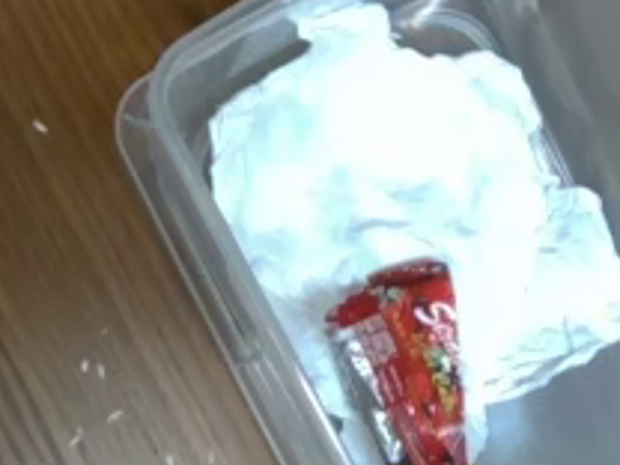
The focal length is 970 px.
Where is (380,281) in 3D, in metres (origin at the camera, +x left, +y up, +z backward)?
(-0.027, -0.020, -0.379)

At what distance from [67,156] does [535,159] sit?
0.192 m

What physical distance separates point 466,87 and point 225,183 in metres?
0.112

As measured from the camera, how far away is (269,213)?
377 millimetres

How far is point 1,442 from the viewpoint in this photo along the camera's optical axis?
1.194 ft

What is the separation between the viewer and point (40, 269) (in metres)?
0.373

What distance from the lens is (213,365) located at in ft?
1.278

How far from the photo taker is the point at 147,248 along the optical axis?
15.18 inches

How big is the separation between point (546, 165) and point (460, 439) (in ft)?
0.409

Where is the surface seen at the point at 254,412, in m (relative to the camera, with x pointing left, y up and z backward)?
(0.023, -0.074, -0.393)

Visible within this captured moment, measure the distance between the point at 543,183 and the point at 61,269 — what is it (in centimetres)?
20.1

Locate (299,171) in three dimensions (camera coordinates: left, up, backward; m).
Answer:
(0.004, 0.023, -0.381)

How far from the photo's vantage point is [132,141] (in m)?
0.385

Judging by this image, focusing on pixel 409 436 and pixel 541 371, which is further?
pixel 541 371

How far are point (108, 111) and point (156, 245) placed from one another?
5.5cm

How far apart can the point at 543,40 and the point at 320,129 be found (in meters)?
0.118

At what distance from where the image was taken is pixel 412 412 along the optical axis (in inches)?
14.57

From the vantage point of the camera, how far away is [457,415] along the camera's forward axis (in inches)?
15.18

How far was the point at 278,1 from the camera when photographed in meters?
0.306

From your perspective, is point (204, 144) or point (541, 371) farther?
point (541, 371)
